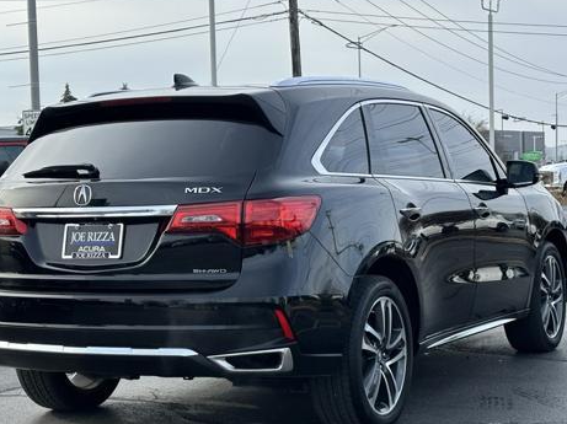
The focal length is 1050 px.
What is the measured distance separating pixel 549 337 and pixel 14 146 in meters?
11.4

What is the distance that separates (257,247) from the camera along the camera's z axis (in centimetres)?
463

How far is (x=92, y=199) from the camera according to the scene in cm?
482

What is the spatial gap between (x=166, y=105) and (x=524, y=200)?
3.17m

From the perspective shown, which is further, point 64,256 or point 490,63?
point 490,63

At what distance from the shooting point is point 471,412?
5816 millimetres

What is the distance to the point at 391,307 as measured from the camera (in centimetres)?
540

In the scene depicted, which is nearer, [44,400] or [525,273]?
[44,400]

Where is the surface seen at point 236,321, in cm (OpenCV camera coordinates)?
(-20, 48, 457)

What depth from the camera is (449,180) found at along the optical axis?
6417mm

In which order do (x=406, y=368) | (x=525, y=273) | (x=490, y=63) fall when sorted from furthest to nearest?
1. (x=490, y=63)
2. (x=525, y=273)
3. (x=406, y=368)

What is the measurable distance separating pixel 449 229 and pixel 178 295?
210cm

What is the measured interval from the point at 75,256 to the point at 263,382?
105 centimetres

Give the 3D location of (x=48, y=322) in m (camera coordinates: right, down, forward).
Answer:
(-1.09, 0.51, 4.81)

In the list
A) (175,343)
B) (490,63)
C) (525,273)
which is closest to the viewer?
(175,343)

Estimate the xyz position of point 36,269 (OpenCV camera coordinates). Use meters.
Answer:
(-1.17, 0.27, 4.91)

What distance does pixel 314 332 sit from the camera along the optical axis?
473 centimetres

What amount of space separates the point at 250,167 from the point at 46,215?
1007 mm

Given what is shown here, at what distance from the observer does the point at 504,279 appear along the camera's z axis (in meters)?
6.84

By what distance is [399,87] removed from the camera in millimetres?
6290

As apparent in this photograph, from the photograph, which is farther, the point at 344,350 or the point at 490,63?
the point at 490,63

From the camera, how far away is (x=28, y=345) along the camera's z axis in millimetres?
4857

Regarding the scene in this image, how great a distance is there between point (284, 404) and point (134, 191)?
1.91 meters
